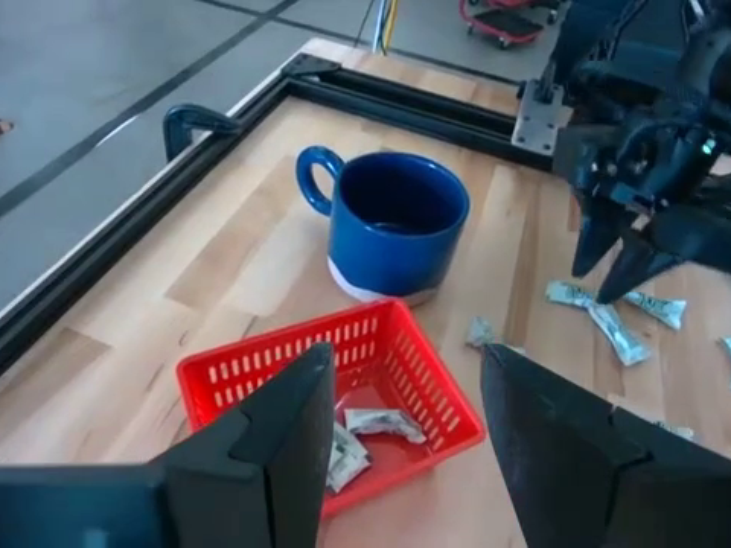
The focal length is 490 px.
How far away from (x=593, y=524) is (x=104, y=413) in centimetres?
33.0

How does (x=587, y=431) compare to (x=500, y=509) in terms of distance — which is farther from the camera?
(x=500, y=509)

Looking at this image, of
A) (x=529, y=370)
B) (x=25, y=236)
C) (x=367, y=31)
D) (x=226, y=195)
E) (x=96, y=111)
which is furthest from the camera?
(x=367, y=31)

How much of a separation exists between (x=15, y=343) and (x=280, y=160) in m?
0.297

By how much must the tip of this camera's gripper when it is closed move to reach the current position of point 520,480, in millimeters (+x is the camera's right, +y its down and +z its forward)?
(17, 16, -24)

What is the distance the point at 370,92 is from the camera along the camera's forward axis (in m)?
0.634

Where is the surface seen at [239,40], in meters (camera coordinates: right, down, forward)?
(-0.662, -1.230, 2.594)

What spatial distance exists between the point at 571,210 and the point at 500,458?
488mm

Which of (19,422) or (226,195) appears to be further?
(226,195)

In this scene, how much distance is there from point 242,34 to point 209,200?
255.4cm

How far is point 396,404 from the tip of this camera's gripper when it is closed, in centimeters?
24.7

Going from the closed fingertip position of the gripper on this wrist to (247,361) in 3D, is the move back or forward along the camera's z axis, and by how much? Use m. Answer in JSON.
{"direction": "forward", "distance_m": 0.201}

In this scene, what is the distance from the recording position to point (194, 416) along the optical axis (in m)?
0.266

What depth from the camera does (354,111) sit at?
0.607 m

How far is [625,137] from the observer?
33.4 cm

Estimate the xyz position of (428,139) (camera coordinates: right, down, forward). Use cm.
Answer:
(7.5, -16.1, 59.0)

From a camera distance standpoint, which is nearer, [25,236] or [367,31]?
[25,236]

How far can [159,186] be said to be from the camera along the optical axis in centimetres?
44.7

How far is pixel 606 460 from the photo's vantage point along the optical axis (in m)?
0.060

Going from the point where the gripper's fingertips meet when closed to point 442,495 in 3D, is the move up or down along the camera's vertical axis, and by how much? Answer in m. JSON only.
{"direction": "down", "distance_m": 0.120}

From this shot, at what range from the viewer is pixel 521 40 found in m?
2.849

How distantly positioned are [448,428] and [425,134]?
392mm

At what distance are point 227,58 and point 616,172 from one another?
8.166 feet

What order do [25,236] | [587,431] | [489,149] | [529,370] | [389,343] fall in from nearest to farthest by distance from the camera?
[587,431] → [529,370] → [389,343] → [489,149] → [25,236]

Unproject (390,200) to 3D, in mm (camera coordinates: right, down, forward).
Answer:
(22, -64, 431)

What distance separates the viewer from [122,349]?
35.2 cm

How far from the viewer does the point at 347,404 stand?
0.343 metres
